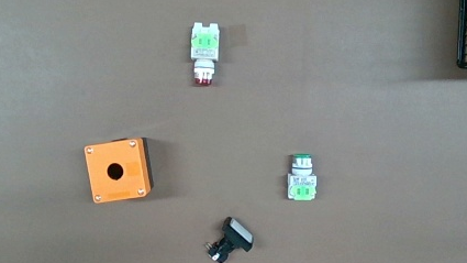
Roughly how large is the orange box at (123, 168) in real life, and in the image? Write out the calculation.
Real size ≈ 8.0 cm
Edges: (89, 174), (149, 165)
Size in pixels = √((149 - 89)² + (174 - 165)²) = 61 px
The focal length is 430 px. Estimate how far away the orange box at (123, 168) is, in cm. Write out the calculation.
Depth = focal length × real size / size in pixels = 430 × 8.0 / 61 = 56.4 cm
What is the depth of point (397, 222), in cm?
62.8
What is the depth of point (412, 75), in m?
0.606
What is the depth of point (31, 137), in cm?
61.5
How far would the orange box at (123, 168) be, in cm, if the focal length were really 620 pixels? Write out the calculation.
Depth = focal length × real size / size in pixels = 620 × 8.0 / 61 = 81.3 cm
